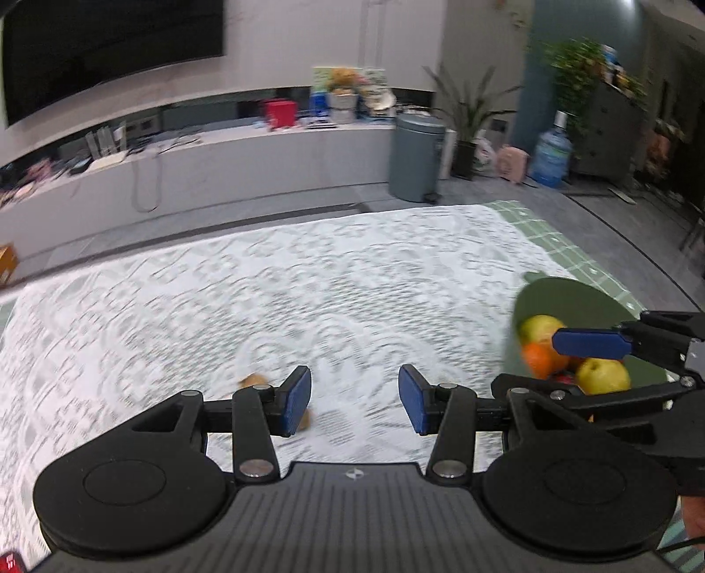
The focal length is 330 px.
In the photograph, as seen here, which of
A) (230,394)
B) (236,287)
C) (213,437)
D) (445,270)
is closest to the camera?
(213,437)

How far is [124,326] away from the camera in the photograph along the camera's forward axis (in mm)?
320

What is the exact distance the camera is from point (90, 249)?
3.657 feet

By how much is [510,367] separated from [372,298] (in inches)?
7.22

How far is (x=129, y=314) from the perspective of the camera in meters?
0.334

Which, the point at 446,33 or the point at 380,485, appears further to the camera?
the point at 446,33

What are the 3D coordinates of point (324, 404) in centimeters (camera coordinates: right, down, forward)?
(-2.6, 9.6, 27.7)

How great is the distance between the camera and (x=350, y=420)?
267mm

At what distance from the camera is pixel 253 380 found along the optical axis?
26.5cm

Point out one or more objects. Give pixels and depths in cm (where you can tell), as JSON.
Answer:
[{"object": "white lace cloth", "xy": [265, 309]}, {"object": "orange", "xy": [540, 357], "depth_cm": 25.1}, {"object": "brown fruit", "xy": [254, 379]}]

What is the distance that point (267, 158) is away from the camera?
1.358 metres

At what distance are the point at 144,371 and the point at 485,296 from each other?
40.9cm

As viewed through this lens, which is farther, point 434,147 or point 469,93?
point 469,93

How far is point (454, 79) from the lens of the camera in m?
1.601

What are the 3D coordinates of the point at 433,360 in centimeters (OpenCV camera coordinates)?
(8.0, 6.7, 32.1)

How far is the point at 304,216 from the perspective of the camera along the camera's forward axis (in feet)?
4.498

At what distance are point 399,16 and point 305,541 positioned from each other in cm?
197.9

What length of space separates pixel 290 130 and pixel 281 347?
1.326m
